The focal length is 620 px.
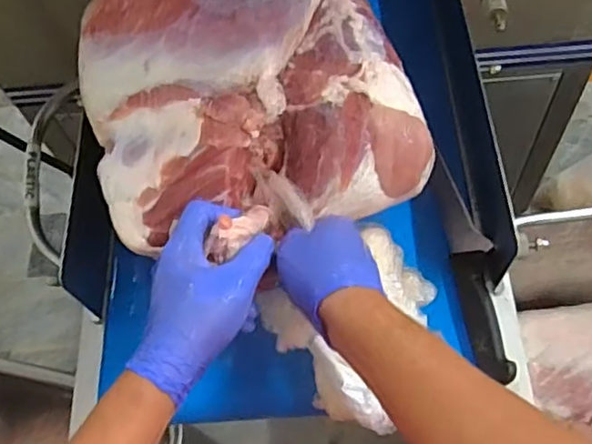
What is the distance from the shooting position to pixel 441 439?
36.5cm

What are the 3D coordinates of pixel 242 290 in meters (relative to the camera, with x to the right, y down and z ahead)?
(-0.039, 0.051, 0.463)

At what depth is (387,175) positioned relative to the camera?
1.796ft

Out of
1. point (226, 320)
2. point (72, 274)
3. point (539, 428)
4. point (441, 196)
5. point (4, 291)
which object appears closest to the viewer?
point (539, 428)

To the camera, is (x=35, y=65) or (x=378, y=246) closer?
(x=378, y=246)

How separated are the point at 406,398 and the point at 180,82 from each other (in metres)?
0.339

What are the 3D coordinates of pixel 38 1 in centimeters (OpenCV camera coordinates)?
(-40.4, -34.8, 100.0)

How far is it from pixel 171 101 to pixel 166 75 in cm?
2.6

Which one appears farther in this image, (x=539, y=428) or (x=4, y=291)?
(x=4, y=291)

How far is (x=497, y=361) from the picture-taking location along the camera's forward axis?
562 mm

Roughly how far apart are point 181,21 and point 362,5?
169mm

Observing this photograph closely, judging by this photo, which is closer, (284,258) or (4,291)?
(284,258)

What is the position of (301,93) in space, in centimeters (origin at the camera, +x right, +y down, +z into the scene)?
(0.5, -11.1, 53.8)

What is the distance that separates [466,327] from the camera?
1.943 feet

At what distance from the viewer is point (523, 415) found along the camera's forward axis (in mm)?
335

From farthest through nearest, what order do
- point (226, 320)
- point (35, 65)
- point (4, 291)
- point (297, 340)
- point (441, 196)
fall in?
point (4, 291)
point (35, 65)
point (441, 196)
point (297, 340)
point (226, 320)

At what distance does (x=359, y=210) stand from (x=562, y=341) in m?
0.718

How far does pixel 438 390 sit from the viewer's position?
37.0 cm

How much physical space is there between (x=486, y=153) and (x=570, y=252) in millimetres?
536

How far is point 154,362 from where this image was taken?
1.380ft

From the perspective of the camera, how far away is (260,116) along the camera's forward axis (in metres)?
0.540

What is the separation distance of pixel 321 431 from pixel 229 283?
106.1 centimetres

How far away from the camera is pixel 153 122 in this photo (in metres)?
0.552
